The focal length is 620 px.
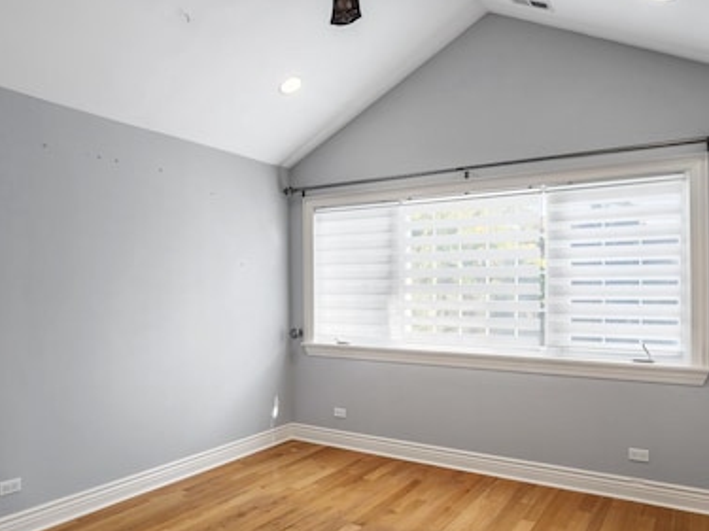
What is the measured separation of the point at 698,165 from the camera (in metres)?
3.58

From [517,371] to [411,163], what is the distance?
1.68 m

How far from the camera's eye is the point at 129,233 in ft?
12.7

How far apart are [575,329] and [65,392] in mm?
3128

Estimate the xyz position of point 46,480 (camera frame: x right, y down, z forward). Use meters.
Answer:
(-1.72, 1.20, 3.37)

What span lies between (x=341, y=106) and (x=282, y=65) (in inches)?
32.7

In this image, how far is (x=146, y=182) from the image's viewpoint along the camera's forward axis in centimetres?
400

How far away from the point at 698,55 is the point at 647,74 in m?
0.29

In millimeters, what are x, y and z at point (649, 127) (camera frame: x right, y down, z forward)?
(1754, -816, 3729)

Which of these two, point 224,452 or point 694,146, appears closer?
point 694,146

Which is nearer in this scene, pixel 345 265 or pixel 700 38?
pixel 700 38

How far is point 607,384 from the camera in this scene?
380 centimetres

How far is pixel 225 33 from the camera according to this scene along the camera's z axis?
3.52 m

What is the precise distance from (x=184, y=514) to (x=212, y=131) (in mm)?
2518

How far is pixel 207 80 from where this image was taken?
3.83 m

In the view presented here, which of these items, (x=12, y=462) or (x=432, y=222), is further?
(x=432, y=222)

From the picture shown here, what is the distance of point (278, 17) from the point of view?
356 cm

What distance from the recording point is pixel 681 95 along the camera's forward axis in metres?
3.65

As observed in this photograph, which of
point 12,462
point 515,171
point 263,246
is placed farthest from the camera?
point 263,246

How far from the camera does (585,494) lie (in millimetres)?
3816

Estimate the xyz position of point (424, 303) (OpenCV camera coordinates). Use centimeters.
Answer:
(52, 29, 463)

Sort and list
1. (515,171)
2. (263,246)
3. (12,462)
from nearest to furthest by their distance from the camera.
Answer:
(12,462)
(515,171)
(263,246)

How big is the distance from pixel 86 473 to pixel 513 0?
3846mm
